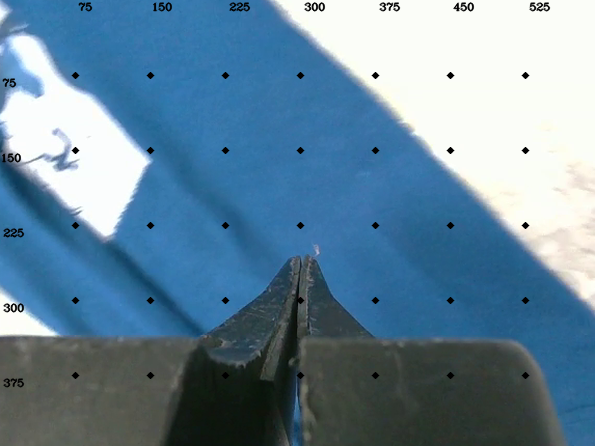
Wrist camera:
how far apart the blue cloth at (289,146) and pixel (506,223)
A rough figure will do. ~105 mm.
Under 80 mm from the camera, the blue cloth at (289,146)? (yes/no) No.
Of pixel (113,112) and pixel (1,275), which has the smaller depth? Pixel (113,112).
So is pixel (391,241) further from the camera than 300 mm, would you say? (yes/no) No.
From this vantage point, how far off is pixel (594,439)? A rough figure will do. ~199 mm.
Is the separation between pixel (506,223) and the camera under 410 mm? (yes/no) Yes.
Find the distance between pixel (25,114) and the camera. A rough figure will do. ~217 mm.
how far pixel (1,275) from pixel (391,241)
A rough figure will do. ~236 mm.
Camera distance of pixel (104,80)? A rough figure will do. ~196 mm.
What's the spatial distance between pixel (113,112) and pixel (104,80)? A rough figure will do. ~16 mm.
